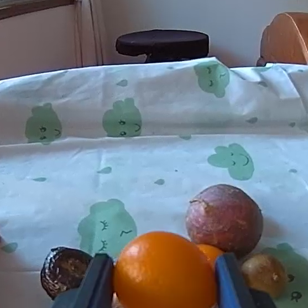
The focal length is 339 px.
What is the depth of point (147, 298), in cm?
10.6
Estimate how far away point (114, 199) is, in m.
0.272
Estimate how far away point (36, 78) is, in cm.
39.1
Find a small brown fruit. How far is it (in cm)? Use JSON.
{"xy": [264, 274], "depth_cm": 17.8}
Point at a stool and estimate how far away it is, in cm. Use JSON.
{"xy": [161, 46], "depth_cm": 192.0}
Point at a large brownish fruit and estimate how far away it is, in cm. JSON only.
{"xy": [223, 221], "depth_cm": 19.3}
